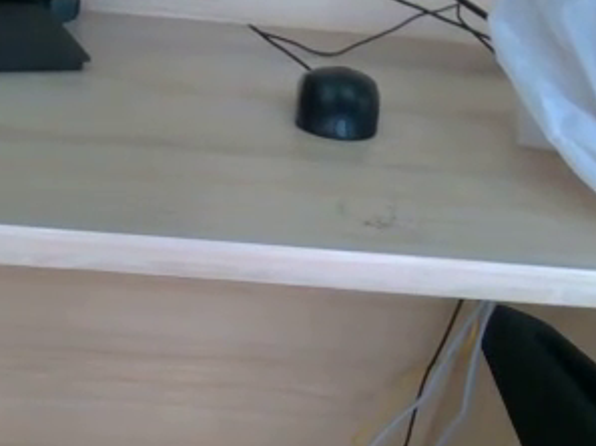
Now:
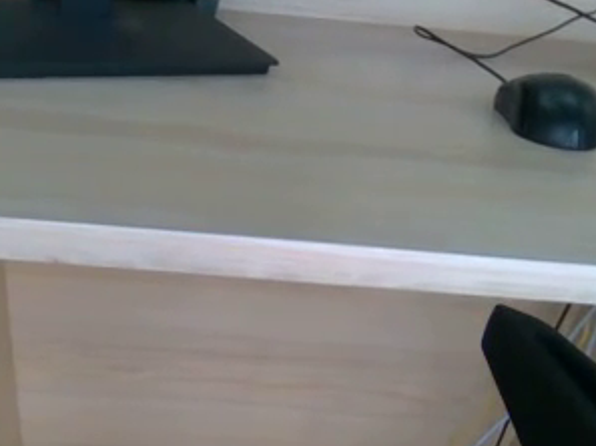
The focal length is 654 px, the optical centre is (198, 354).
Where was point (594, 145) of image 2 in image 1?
[368, 136]
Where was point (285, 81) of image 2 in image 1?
[100, 77]
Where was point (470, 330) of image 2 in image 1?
[365, 328]
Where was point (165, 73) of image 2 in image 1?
out of view
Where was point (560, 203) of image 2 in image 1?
[280, 189]
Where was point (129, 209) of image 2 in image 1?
out of view
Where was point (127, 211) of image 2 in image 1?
out of view
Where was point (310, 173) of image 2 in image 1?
[36, 162]
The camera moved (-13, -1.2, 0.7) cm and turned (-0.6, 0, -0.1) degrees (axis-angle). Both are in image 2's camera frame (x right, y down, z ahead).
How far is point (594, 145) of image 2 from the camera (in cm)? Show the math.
Match in image 1: (368, 136)
Lens distortion: small
Without the rotation = (368, 136) rotated by (0.6, 0, 0.1) degrees = (369, 129)
Shift in x = 369 − 594 = -225 px
Pixels from centre = 369 − 198 = 171 px
Depth = (focal length × move right − pixels from centre × move ahead) / shift = (654 × (-13) − 171 × 0.7) / (-225) = (-8502 − 119.7) / (-225) = -8621.7 / (-225) = 38.3 cm
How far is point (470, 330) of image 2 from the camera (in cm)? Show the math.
Match in image 1: (365, 328)
Lens distortion: small
Without the rotation = (365, 328) rotated by (0.6, 0, 0.1) degrees = (365, 321)
Shift in x = 365 − 470 = -105 px
Pixels from centre = 365 − 198 = 167 px
Depth = (focal length × move right − pixels from centre × move ahead) / shift = (654 × (-13) − 167 × 0.7) / (-105) = (-8502 − 116.9) / (-105) = -8618.9 / (-105) = 82.1 cm
